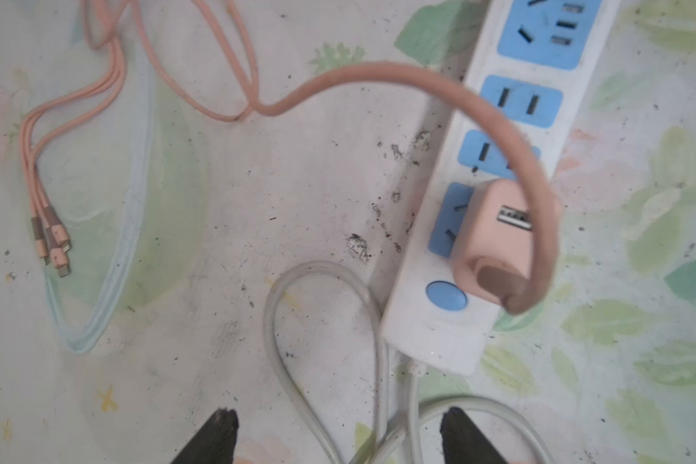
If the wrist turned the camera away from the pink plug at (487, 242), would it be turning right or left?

left

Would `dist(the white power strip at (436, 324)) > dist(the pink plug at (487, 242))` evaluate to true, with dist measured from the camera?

yes

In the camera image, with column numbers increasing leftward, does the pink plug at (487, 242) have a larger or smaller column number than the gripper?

smaller

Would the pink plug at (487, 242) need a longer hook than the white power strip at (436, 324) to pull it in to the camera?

no

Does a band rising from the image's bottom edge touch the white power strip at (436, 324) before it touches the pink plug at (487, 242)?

yes

